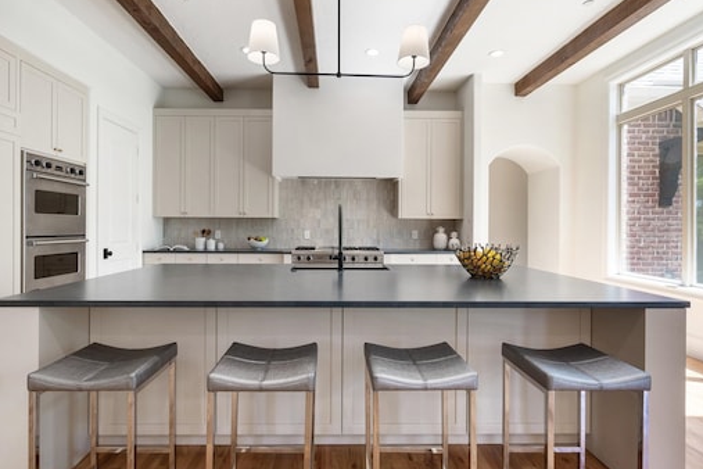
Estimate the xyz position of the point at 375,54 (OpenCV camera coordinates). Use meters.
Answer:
(0.22, -1.74, 3.75)

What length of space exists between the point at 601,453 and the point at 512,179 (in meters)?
4.55

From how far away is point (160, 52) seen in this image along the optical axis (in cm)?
370

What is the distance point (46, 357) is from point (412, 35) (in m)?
2.27

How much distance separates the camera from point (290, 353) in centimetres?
166

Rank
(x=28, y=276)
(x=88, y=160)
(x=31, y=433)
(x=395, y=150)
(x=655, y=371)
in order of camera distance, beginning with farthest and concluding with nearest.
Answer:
(x=395, y=150) → (x=88, y=160) → (x=28, y=276) → (x=655, y=371) → (x=31, y=433)

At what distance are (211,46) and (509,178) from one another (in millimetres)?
4460

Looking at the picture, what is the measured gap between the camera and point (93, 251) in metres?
3.40

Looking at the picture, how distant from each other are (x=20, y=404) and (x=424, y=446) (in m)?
1.77

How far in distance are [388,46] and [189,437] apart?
3407mm

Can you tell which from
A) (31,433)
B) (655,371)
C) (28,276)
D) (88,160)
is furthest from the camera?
(88,160)

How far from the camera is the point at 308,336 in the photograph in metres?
1.89

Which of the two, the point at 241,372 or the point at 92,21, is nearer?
the point at 241,372

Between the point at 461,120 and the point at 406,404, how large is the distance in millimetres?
3639

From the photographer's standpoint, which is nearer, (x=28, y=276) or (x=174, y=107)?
(x=28, y=276)

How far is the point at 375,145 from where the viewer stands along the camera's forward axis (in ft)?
14.2

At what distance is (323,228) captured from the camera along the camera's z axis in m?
4.94

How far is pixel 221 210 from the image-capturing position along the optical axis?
180 inches

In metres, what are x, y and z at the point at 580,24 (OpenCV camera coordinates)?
(1.90, -1.76, 3.32)

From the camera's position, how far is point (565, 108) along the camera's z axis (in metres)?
4.74

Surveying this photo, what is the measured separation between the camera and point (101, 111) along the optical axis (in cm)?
349

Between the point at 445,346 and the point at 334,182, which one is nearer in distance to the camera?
the point at 445,346

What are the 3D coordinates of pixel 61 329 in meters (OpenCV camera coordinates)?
(-1.25, 0.41, 1.64)
